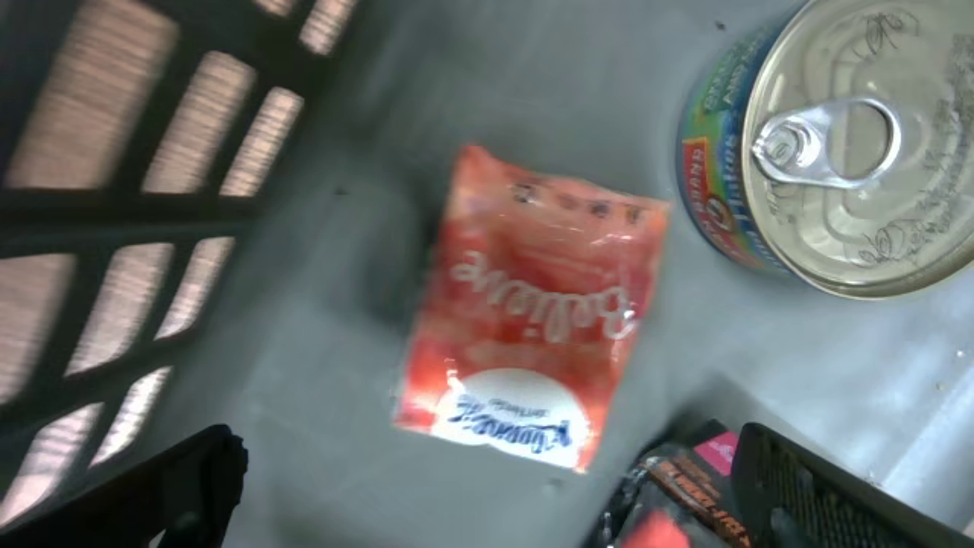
the orange-and-white packet approach depth from the fingertips - 2.7 cm
the can left/right from fingers - right: 7.9 cm
the orange-and-white packet alignment move from the gripper axis - right: 1.3 cm, up: 2.2 cm
the can forward distance from tips along the gripper's axis - 4.4 cm
wrist-cam vertical offset from the gripper's centerline to the can - up: 4.8 cm
